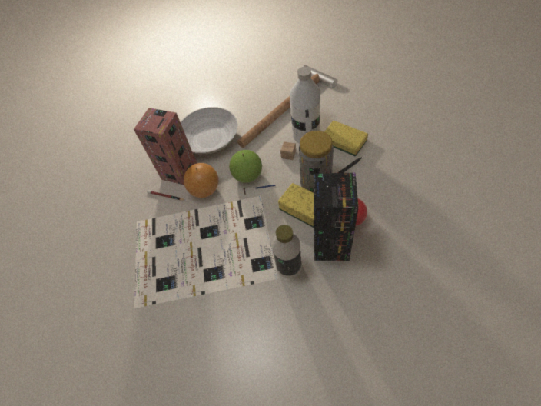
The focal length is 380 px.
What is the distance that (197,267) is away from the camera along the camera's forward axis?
2.601 feet

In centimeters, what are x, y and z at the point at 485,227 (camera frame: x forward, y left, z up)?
(78.1, -43.4, -5.0)

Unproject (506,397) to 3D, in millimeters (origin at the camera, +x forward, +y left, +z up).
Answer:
(616, -375, -309)

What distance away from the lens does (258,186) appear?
895mm

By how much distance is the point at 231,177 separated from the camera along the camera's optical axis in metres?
0.92

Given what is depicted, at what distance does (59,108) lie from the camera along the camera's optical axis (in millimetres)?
1134

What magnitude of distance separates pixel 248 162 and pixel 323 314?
0.36 m

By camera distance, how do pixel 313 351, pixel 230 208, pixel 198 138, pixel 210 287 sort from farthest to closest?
1. pixel 198 138
2. pixel 230 208
3. pixel 210 287
4. pixel 313 351

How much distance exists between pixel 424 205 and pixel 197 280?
0.51 metres

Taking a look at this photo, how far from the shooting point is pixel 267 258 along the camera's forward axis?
31.07 inches

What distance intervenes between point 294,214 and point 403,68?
0.57m

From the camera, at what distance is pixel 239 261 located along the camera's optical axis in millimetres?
791

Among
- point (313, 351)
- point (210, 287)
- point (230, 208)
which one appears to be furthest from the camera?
point (230, 208)

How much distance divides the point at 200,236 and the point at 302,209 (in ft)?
0.76

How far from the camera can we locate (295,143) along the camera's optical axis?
3.015ft

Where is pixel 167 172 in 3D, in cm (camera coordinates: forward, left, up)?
(89.6, 24.8, 7.3)

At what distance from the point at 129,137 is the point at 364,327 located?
0.77 metres

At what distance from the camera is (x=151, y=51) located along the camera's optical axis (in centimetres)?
125.1

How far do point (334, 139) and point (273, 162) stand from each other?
0.16 meters

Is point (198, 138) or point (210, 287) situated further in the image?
point (198, 138)

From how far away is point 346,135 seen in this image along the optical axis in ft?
3.03
